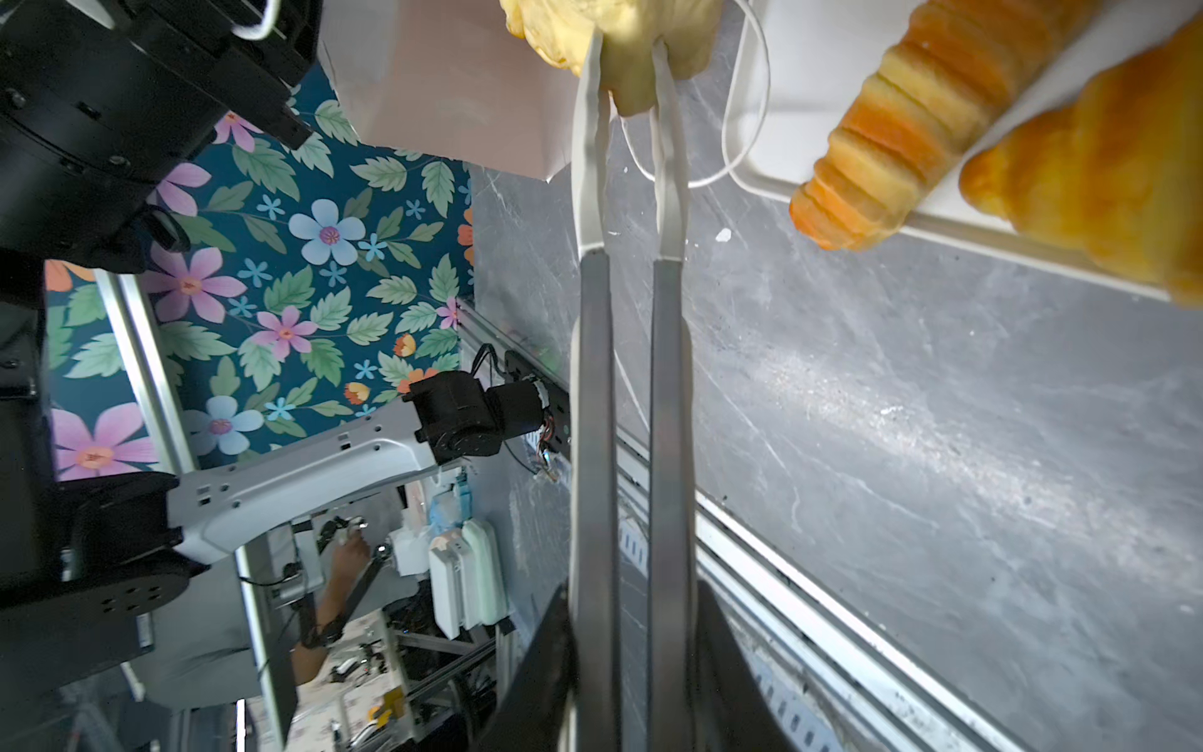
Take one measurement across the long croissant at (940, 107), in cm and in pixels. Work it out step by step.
Physical size: about 5.1 cm
Endpoints: (884, 55), (976, 140)
Size in pixels = sqrt((976 - 884)^2 + (140 - 55)^2) = 125 px
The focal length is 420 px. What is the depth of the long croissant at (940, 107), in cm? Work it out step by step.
Distance = focal length * physical size / size in pixels = 420 * 5.1 / 125 = 17.1 cm
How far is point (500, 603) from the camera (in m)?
0.766
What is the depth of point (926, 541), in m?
0.228
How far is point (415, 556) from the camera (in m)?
0.902
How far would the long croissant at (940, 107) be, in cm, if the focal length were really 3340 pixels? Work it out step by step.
Distance = focal length * physical size / size in pixels = 3340 * 5.1 / 125 = 136.3 cm
